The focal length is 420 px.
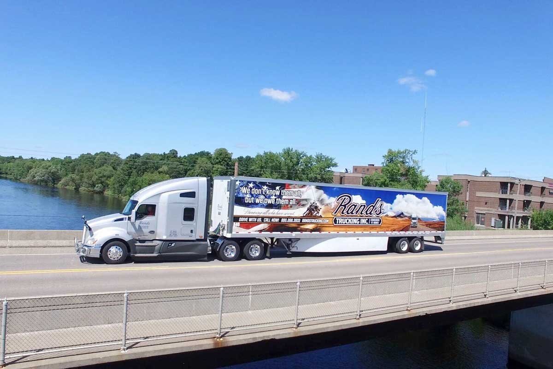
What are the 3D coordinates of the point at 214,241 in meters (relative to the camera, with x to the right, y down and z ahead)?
(-2.68, 2.48, 18.02)

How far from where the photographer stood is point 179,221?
17.0m

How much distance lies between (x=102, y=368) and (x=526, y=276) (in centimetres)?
1426

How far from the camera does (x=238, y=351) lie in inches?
341

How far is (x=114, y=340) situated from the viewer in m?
7.51

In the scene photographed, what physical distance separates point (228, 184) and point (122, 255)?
515cm

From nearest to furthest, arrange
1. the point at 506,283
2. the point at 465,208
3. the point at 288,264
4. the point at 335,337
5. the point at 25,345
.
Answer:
1. the point at 25,345
2. the point at 335,337
3. the point at 506,283
4. the point at 288,264
5. the point at 465,208

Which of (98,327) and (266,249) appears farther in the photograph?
(266,249)

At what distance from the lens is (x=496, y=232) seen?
38.7 meters

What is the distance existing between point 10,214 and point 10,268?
43370 mm

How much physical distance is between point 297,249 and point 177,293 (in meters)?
11.9

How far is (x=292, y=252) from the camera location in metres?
20.5

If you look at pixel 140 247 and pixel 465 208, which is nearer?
pixel 140 247

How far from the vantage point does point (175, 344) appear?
788cm

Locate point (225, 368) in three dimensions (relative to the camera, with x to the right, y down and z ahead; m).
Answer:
(-1.90, 6.88, 15.59)

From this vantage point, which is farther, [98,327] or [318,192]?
[318,192]

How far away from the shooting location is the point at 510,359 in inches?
769

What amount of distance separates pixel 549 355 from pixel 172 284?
55.4 feet

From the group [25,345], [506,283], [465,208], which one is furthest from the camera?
[465,208]

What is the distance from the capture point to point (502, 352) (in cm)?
2112

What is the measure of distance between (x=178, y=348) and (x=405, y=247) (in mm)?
17946

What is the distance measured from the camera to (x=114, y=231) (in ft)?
52.2

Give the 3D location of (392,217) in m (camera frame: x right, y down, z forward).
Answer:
(6.15, 1.77, 22.16)
